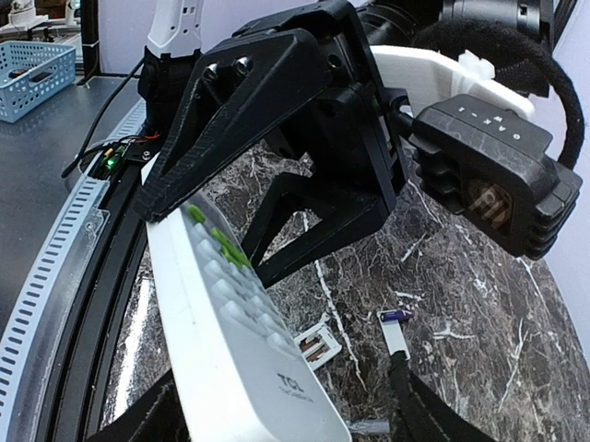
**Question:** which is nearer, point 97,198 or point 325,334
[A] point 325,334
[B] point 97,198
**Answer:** A

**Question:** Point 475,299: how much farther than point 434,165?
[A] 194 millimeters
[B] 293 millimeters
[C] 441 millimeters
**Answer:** B

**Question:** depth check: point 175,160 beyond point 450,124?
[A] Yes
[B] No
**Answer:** A

